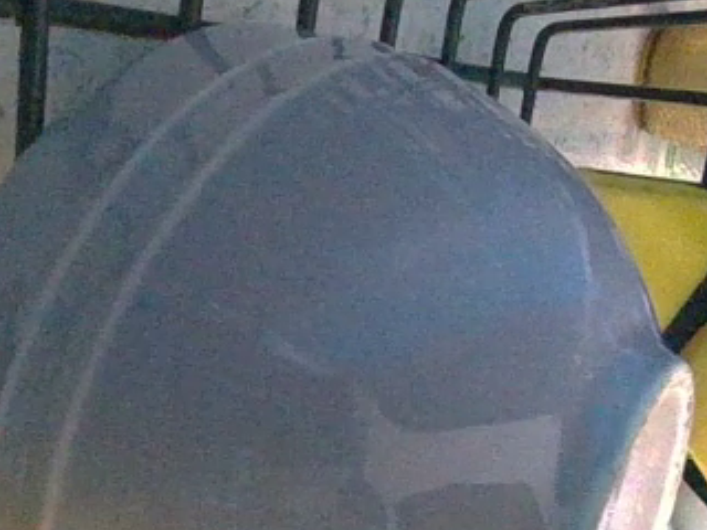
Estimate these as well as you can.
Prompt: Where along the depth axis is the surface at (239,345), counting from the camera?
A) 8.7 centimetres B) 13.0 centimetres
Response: A

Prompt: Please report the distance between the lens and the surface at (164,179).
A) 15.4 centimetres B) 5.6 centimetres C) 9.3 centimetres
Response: C

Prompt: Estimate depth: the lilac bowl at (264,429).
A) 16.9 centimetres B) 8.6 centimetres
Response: B

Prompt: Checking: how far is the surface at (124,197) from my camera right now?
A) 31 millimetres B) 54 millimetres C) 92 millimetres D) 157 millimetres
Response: C

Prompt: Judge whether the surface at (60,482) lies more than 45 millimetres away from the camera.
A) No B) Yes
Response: B

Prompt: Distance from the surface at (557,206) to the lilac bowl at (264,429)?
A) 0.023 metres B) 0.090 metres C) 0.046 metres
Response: C

